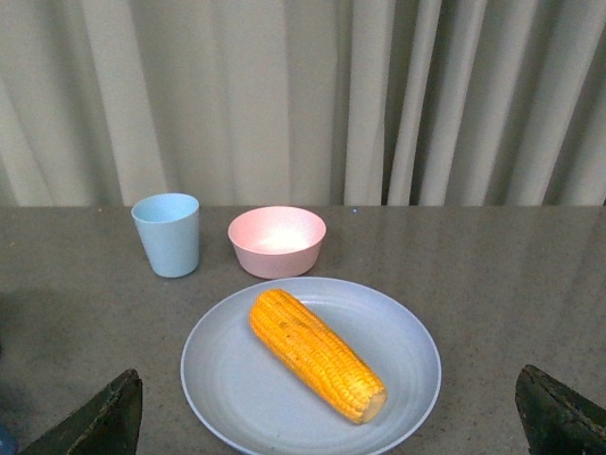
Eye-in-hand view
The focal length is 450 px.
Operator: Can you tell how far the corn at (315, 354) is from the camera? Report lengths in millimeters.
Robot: The depth is 369 mm.
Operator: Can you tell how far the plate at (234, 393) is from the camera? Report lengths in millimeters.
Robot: The depth is 388 mm.
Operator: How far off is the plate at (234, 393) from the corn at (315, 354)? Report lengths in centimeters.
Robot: The distance is about 8.0 cm.
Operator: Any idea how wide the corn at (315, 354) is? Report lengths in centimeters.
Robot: Around 4.7 cm across.
